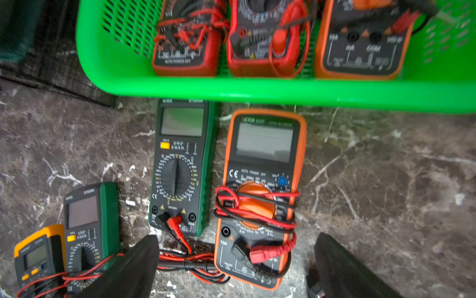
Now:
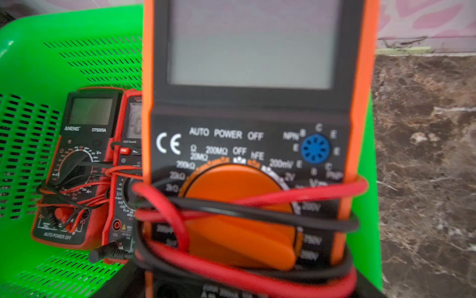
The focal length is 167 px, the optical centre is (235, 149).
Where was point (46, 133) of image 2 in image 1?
out of view
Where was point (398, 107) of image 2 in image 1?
out of view
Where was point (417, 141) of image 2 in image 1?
out of view
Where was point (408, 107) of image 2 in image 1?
out of view
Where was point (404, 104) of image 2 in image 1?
out of view
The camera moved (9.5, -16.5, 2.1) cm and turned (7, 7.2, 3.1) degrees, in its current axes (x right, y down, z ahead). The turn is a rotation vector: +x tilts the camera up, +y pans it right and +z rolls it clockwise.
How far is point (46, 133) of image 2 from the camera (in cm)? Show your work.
Same point in image 1: out of view, so can't triangulate
Depth ~ 21.5 cm
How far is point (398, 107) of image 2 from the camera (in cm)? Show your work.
Same point in image 1: out of view, so can't triangulate
Depth ~ 19.6 cm
